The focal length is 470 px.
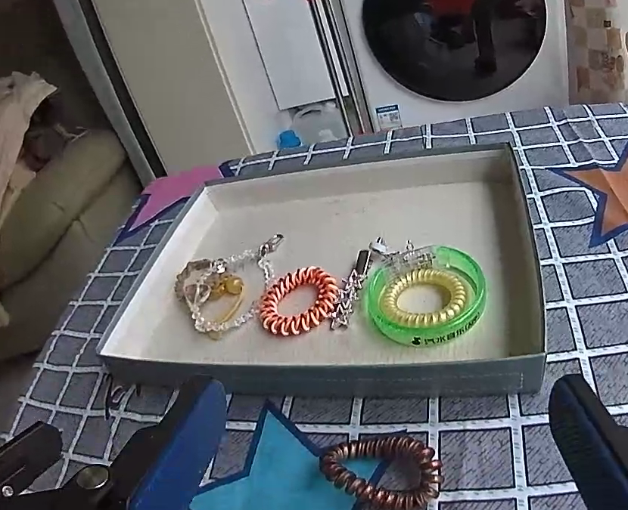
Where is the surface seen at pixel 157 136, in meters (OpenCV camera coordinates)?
(-0.409, -0.301, 1.129)

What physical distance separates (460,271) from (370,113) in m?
1.112

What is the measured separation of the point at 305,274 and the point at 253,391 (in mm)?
93

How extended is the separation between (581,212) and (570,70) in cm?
112.8

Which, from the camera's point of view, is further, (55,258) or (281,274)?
(55,258)

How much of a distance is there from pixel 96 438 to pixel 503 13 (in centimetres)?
124.6

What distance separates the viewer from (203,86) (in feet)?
3.353

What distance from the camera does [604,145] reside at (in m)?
0.356

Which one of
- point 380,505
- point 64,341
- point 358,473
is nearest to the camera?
point 380,505

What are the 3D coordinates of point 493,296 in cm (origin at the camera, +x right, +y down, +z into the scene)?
(11.1, 2.6, 27.5)

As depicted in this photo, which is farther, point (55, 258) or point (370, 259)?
point (55, 258)

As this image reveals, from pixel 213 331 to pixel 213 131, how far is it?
875 mm

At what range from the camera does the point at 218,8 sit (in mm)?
1000

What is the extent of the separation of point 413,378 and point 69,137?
4.009 feet

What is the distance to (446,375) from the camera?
0.219 metres

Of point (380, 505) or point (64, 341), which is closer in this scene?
point (380, 505)

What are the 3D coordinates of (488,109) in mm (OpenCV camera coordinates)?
(490, -422, 1224)

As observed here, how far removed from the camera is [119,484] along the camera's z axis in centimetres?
7.5

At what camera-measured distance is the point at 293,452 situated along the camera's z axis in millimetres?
240

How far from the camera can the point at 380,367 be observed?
8.82 inches

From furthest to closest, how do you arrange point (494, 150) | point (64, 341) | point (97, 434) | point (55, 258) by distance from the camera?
1. point (55, 258)
2. point (64, 341)
3. point (494, 150)
4. point (97, 434)

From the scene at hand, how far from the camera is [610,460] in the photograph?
0.224 ft

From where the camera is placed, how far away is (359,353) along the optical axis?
0.907 ft
